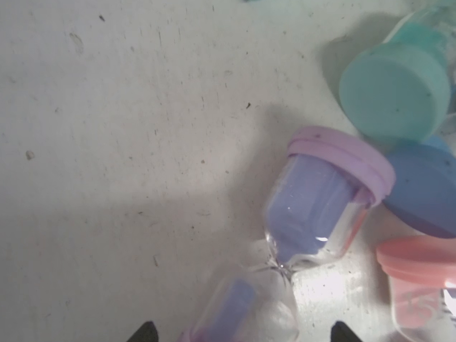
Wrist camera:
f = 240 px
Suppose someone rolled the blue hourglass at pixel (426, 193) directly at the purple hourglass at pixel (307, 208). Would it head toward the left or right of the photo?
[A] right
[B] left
B

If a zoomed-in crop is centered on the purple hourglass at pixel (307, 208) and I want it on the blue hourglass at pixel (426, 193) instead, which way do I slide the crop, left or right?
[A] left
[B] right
B

